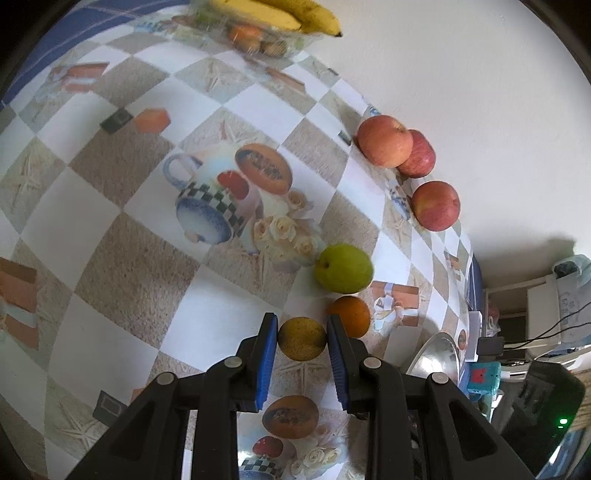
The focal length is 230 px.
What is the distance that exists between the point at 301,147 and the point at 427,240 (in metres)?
0.241

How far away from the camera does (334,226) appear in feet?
0.664

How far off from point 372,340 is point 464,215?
17.07 inches

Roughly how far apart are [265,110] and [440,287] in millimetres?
333

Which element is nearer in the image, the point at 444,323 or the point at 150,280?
the point at 150,280

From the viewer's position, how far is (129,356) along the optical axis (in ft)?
0.320

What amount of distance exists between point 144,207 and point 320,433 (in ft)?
0.733

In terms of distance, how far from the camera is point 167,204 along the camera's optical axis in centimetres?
12.9

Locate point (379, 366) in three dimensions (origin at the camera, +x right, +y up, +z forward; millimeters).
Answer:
(29, -39, 72)

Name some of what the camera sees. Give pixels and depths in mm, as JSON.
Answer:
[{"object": "tabletop", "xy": [122, 259], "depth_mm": 107}, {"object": "small yellow-brown fruit", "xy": [302, 339], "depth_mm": 109}]

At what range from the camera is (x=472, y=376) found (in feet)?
1.244

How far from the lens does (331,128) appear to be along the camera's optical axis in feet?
0.764

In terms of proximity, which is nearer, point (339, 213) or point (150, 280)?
point (150, 280)

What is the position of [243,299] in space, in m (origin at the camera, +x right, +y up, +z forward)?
(-0.038, -0.027, 0.148)

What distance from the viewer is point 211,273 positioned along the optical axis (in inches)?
5.47

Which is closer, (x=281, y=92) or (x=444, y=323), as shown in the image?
(x=281, y=92)

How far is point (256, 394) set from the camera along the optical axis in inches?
2.54

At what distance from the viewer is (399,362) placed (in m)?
0.228
